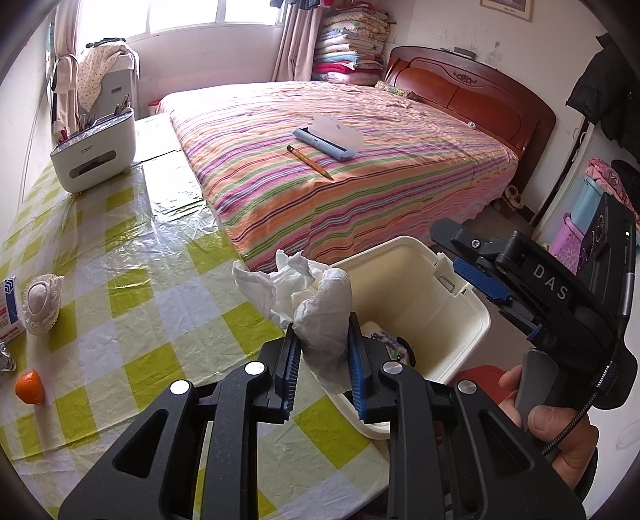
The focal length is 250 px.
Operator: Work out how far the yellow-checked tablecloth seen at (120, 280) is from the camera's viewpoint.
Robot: 21.3 centimetres
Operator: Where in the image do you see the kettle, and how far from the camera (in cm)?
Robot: no kettle visible
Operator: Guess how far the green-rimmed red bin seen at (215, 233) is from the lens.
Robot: can't see any green-rimmed red bin
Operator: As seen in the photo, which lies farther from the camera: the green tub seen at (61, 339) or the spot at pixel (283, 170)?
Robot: green tub not visible
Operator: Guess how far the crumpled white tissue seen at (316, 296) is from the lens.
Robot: 10.1 centimetres
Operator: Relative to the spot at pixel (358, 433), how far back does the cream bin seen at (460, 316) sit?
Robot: 12.7 centimetres
